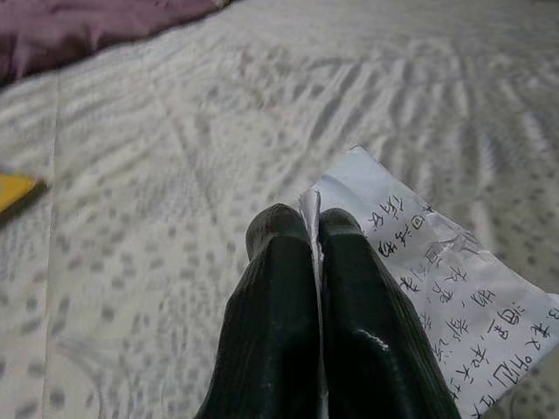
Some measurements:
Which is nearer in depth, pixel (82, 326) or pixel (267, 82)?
pixel (82, 326)
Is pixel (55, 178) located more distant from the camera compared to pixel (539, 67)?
No.
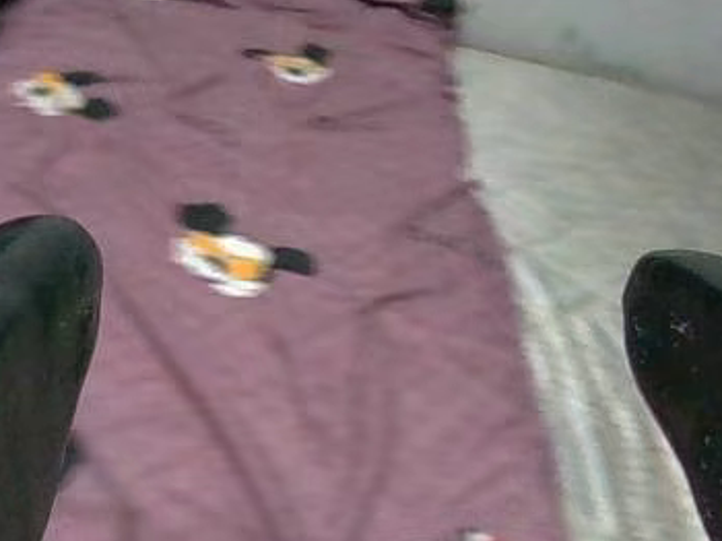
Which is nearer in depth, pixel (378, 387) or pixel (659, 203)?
pixel (378, 387)
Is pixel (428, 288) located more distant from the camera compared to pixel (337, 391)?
Yes.
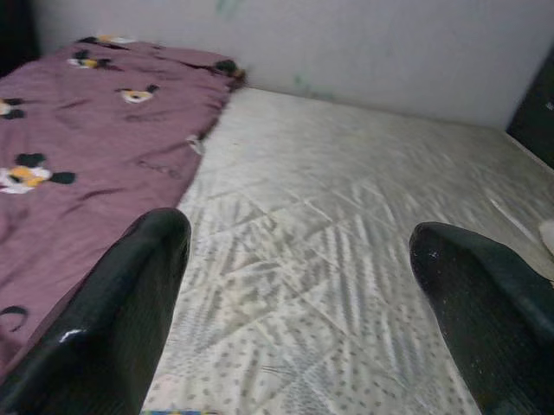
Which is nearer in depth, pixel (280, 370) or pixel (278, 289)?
pixel (280, 370)
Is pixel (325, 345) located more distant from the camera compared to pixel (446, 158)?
No.
